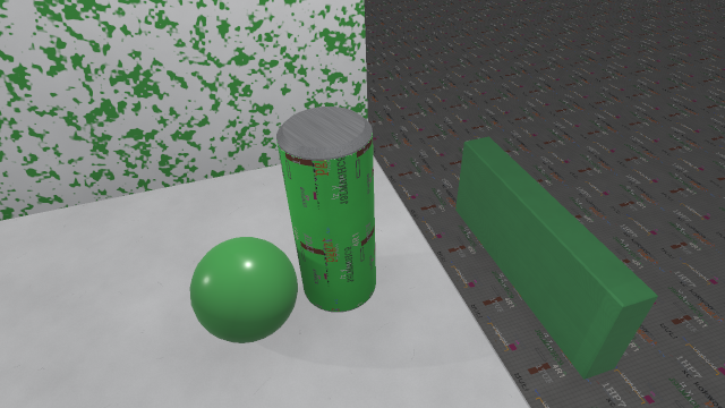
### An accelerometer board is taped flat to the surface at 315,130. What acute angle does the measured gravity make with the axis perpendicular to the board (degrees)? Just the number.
0

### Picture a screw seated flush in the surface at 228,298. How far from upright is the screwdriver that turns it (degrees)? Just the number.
50

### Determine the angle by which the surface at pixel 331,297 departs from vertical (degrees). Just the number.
0

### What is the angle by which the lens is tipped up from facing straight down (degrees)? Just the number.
51

